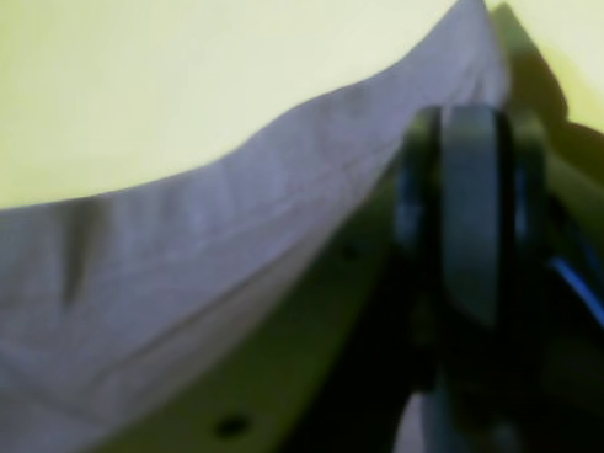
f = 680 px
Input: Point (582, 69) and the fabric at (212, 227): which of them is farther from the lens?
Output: The fabric at (212, 227) is further.
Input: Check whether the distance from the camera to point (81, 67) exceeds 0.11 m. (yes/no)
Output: Yes
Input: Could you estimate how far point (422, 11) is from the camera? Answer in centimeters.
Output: It's roughly 14.9 cm from the lens.
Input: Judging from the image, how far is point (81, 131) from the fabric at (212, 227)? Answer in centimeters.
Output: My estimate is 5.5 cm.
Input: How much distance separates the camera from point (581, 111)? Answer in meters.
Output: Roughly 0.131 m.
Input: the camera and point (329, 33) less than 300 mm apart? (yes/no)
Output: Yes
